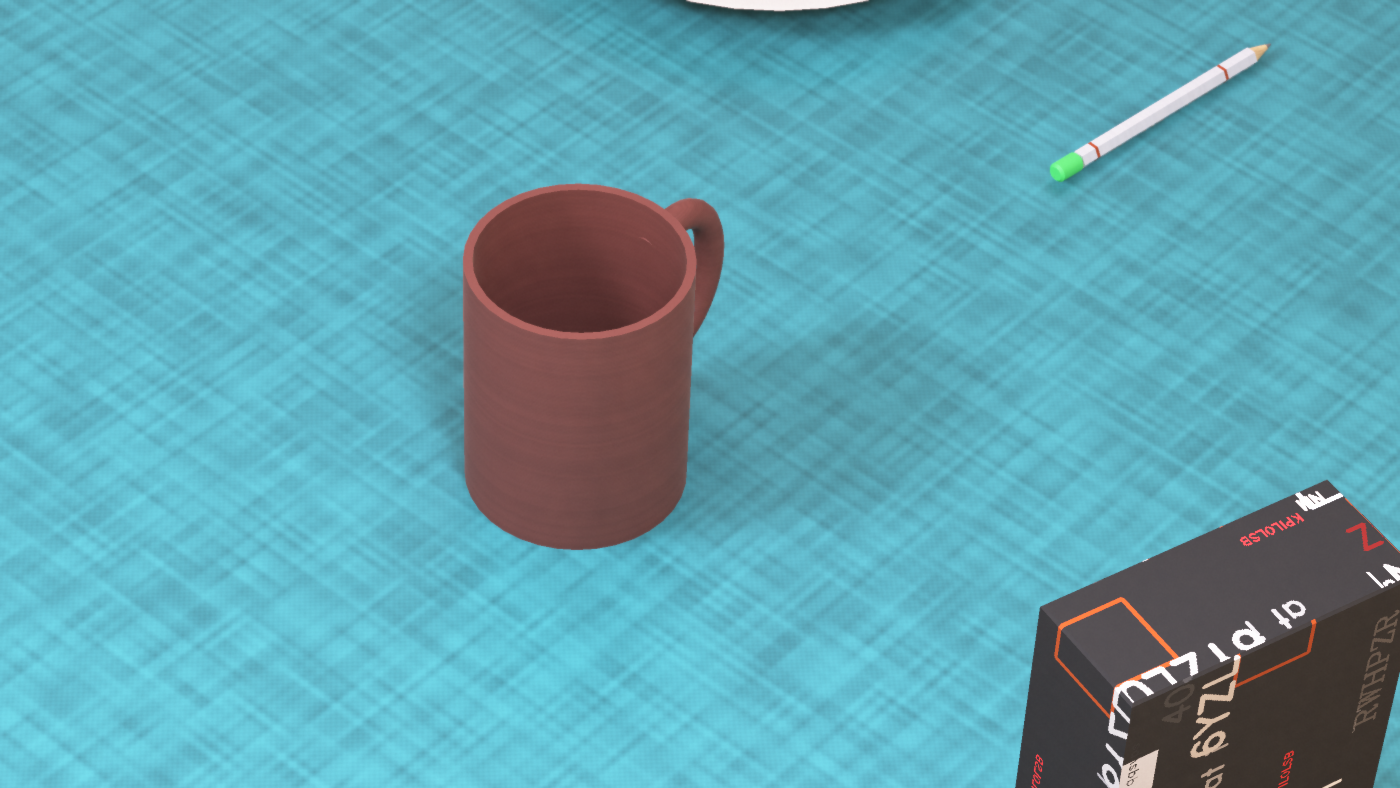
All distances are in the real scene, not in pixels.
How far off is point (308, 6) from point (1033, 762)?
537mm

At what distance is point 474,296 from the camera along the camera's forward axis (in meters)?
1.245

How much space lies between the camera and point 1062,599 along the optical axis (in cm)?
104.3

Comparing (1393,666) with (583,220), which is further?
(583,220)

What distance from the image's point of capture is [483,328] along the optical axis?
1248mm

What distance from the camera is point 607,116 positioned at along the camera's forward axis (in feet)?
4.769

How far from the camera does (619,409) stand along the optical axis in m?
1.255

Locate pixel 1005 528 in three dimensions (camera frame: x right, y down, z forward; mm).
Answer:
(100, 44, 1309)

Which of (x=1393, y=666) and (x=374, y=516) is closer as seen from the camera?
(x=1393, y=666)

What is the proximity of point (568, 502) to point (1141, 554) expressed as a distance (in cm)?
18.8

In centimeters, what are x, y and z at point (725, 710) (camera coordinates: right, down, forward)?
(0.8, 9.9, 124.7)

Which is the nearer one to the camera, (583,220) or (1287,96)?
(583,220)

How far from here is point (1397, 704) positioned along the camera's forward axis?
4.131ft

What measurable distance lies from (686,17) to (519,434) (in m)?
0.283

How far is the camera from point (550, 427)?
1.258 m

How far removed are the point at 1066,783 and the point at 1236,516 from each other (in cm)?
27.2

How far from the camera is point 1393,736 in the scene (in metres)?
1.249
